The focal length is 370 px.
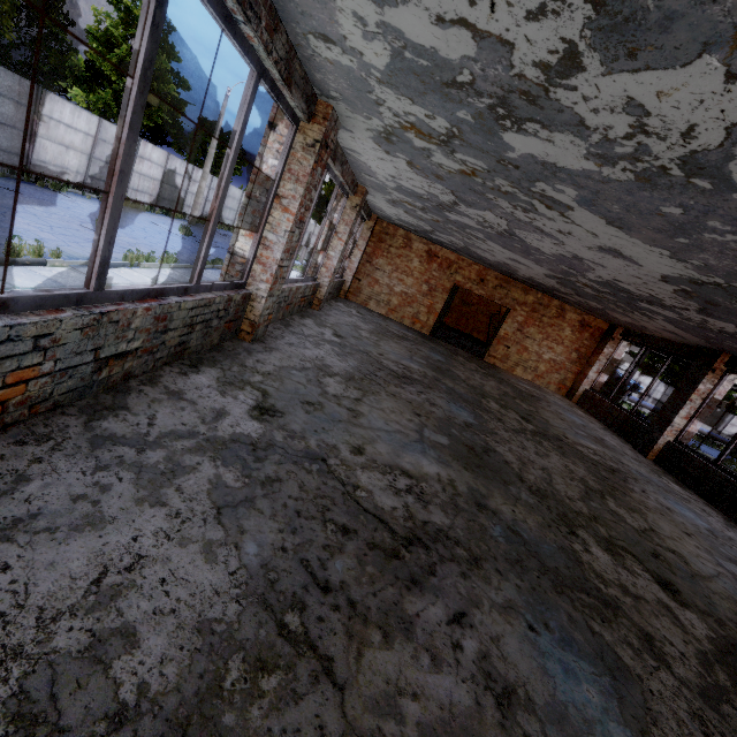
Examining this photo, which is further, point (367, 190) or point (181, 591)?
point (367, 190)

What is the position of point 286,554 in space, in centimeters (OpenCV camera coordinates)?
(-49, 111, 221)

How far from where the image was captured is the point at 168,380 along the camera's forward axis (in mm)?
3453

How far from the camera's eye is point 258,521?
2.35 metres

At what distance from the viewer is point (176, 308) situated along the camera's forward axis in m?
3.42

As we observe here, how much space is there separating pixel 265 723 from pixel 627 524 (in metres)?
5.26

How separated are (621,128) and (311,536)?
3.43m

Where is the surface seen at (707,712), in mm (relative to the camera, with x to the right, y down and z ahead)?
(2259, 2290, 2455)

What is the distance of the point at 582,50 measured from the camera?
199 cm

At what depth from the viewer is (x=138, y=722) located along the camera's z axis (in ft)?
4.25

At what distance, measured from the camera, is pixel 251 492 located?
8.41ft

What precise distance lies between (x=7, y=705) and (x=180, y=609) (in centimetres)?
58

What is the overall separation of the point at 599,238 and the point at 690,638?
4.41m

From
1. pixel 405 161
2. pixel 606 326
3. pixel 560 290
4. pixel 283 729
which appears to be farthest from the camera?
pixel 606 326

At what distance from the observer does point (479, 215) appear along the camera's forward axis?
21.6ft

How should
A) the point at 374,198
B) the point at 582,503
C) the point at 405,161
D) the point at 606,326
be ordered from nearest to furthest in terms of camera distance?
the point at 582,503
the point at 405,161
the point at 374,198
the point at 606,326

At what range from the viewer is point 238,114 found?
3350 mm

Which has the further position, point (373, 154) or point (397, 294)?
point (397, 294)

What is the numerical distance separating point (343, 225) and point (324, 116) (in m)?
4.57

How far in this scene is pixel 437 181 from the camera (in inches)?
223

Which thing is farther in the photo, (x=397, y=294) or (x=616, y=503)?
(x=397, y=294)

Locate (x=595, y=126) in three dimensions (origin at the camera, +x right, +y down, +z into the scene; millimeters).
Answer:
(1595, -1700, 2584)

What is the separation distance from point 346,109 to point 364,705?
537 cm
